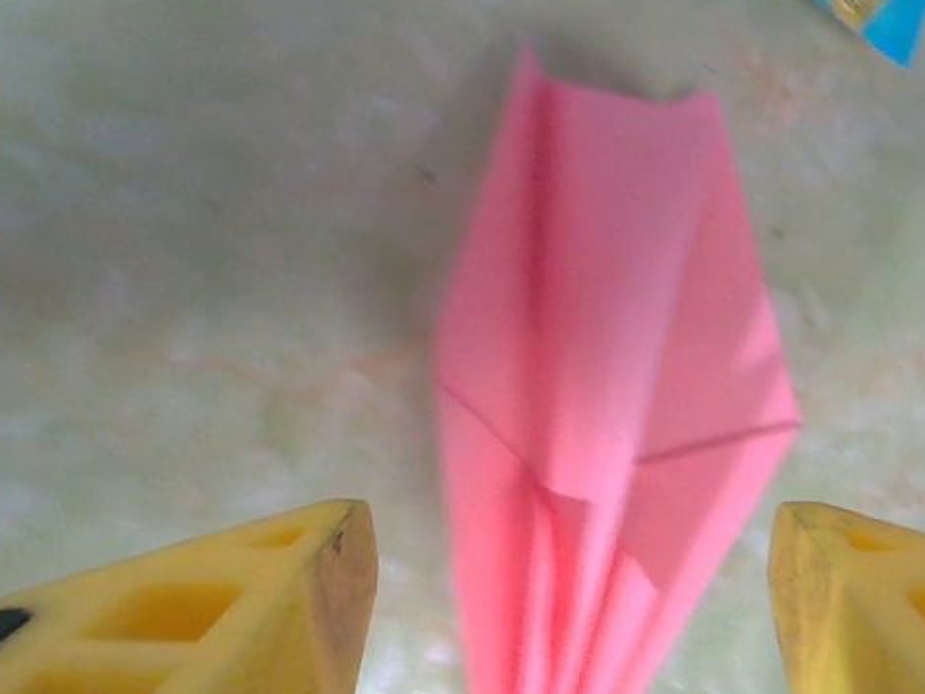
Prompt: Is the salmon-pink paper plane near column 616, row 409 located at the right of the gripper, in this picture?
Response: Yes.

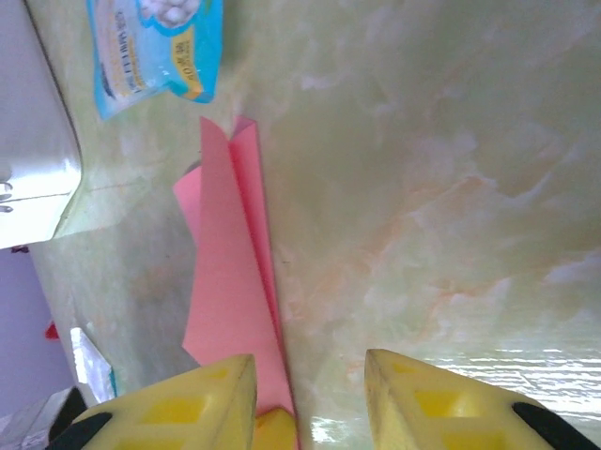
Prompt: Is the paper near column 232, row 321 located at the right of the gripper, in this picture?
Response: No.

